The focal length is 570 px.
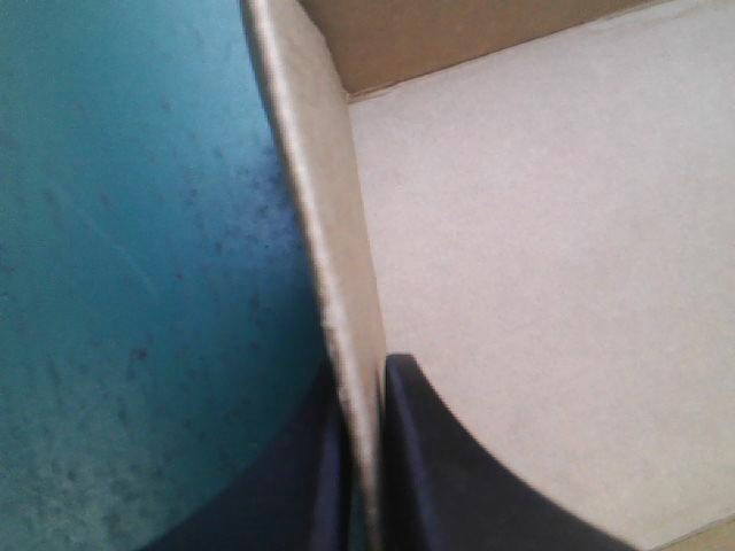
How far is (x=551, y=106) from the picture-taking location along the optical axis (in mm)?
185

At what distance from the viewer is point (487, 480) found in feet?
0.236

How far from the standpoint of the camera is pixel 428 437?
8.3 cm

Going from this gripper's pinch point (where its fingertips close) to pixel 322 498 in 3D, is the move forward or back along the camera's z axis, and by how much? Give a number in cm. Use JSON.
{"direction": "back", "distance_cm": 5.1}

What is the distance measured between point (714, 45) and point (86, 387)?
0.756 feet

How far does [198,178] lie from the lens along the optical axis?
0.183 meters

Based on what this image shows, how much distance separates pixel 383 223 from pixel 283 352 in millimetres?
53

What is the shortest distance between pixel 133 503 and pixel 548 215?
159 millimetres

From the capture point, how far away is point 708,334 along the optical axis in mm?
187

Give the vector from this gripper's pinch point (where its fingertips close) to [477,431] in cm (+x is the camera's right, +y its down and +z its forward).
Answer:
(3.5, 2.7, 6.2)

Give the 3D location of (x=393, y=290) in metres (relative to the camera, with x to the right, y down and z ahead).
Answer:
(0.010, 0.014, 0.181)

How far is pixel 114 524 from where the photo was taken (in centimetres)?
17.7

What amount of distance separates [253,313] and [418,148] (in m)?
0.075

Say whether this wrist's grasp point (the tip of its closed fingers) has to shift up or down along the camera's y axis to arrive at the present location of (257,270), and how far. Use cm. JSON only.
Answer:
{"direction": "up", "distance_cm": 2.4}

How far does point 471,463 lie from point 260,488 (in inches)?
1.10

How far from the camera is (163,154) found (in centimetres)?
18.2

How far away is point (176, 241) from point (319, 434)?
0.114m

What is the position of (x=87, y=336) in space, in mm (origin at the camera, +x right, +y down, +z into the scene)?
(-86, 28, 179)

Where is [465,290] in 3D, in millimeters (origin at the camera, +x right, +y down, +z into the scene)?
(33, 14, 183)

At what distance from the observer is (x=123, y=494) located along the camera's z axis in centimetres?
17.7

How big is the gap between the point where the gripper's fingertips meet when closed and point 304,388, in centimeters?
6.7

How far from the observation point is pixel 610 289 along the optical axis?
186 mm
